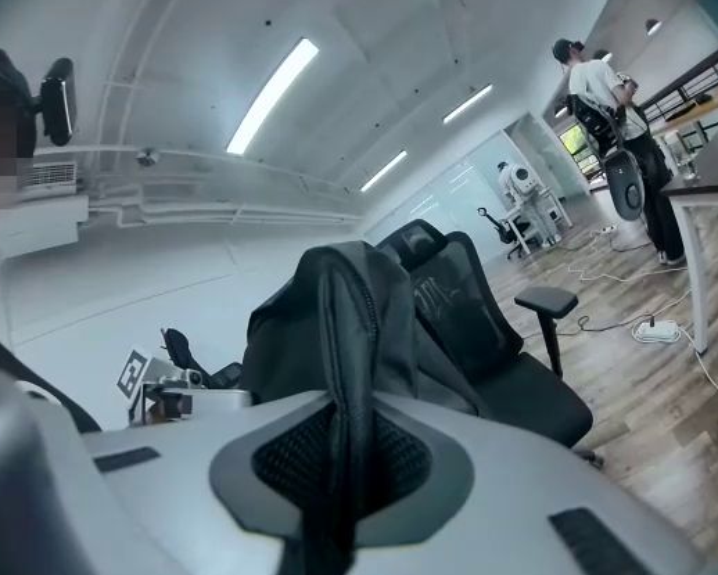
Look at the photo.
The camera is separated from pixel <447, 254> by 33.3 inches.
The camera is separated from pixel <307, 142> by 127.4 inches.
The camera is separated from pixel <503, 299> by 93.8 inches.
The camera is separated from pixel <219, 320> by 83.5 inches.
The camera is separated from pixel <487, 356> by 30.4 inches.
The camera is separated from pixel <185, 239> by 85.4 inches.
